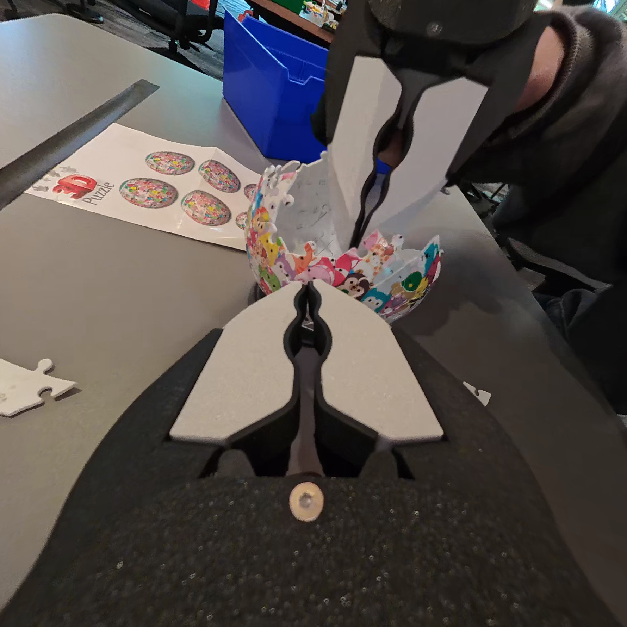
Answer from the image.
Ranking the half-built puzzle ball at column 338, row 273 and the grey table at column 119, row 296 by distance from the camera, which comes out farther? the grey table
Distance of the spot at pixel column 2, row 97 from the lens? 25.4cm
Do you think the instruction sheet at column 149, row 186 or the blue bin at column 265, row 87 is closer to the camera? the instruction sheet
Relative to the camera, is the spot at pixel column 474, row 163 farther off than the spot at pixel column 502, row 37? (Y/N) Y
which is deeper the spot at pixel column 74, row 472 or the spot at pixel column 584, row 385 the spot at pixel column 584, row 385
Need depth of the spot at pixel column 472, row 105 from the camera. 12.5cm
